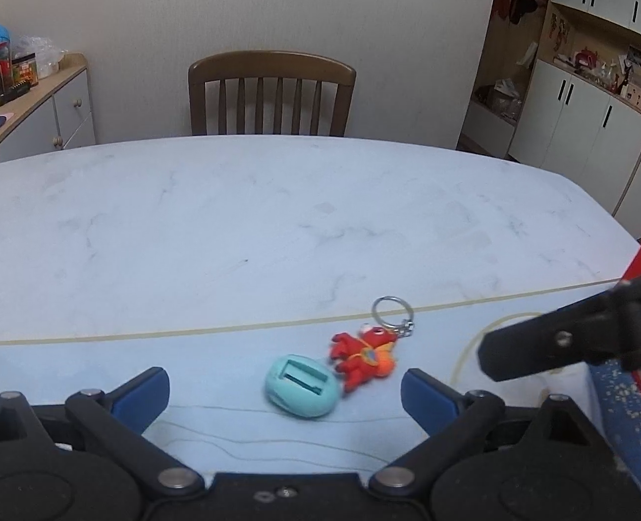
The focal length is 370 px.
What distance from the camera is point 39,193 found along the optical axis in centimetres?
30.9

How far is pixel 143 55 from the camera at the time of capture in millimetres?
828

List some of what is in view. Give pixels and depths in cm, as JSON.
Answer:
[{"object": "bench", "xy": [196, 225], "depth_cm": 29.8}, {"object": "chair", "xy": [271, 65], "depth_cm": 88.1}, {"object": "teal egg", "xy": [301, 386], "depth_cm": 18.0}, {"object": "pale blue mat", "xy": [48, 374], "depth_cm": 17.0}]

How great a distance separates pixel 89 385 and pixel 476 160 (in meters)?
0.562

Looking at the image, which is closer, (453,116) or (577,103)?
(453,116)

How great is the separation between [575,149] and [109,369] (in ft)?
8.291

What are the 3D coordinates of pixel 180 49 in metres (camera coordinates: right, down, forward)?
(-0.373, -0.598, 0.857)

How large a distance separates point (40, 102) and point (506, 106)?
9.326 ft

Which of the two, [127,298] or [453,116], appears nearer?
[127,298]

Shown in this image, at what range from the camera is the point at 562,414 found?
0.080 meters

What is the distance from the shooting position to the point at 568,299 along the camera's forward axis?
0.994 feet

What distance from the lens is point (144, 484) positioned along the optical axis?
5.0 centimetres

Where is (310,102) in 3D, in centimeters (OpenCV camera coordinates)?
(-2.1, -45.9, 100.9)

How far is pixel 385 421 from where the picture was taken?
0.623ft

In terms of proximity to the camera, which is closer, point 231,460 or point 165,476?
point 165,476

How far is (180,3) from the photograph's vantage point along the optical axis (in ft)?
2.523

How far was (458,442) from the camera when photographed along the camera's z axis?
6.9cm

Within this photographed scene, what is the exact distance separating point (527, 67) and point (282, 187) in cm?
270.3
